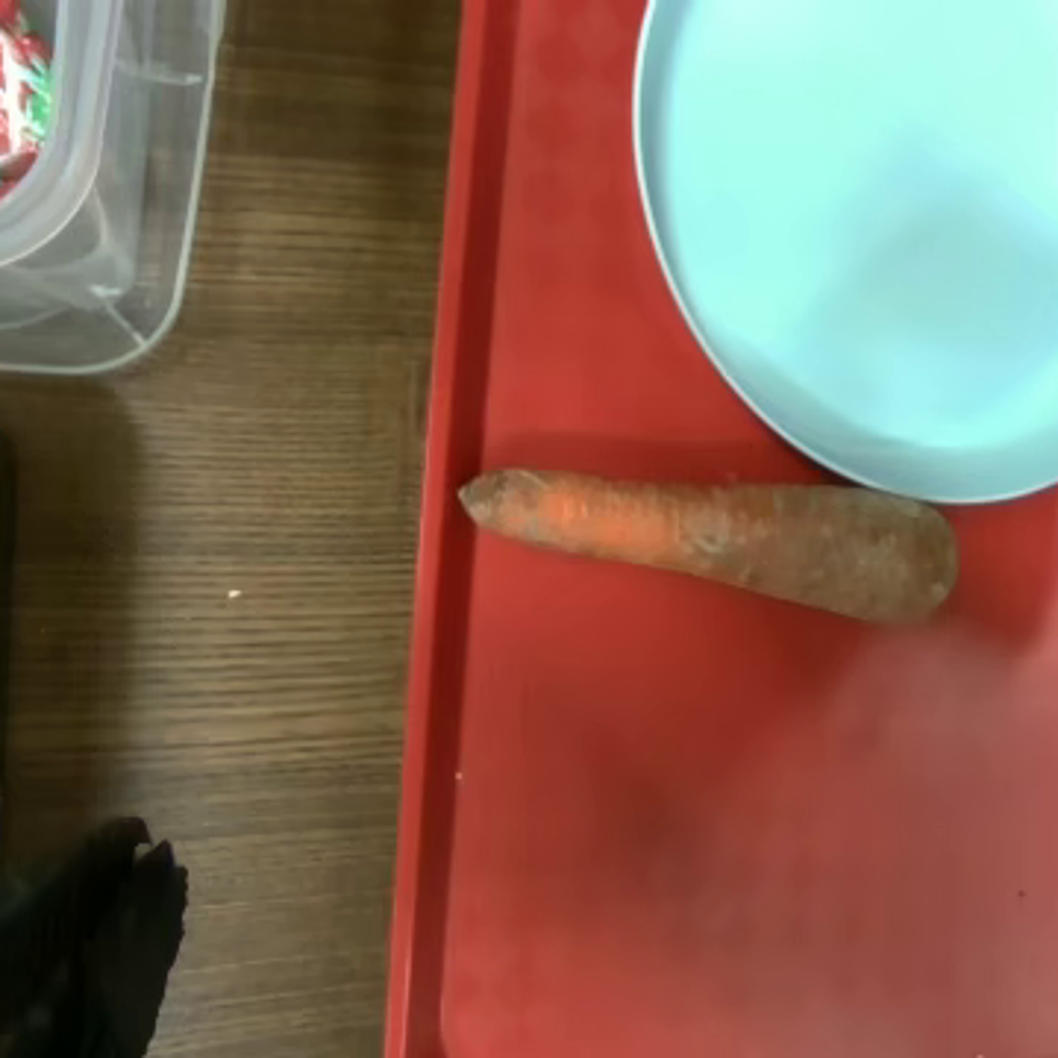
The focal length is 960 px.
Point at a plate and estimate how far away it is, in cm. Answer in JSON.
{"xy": [936, 163], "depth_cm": 27.1}
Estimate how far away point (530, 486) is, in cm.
23.2
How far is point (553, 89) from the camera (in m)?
0.241
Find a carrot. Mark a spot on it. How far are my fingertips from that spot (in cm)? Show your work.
Where the fingertips would meet: pixel (622, 871), depth ≈ 9.5 cm
Carrot: pixel (830, 548), depth ≈ 23.9 cm
Forward = object depth - fingertip depth = 23.9 - 9.5 = 14.4 cm
Right of the fingertips ≈ 5.1 cm
Down from the fingertips ≈ -3.0 cm
Total distance = sqrt(forward^2 + right^2 + down^2) = sqrt(14.4^2 + 5.1^2 + (-3.0)^2) = 15.6 cm
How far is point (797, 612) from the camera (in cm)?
26.9
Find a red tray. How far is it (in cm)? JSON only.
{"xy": [759, 803], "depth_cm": 26.8}
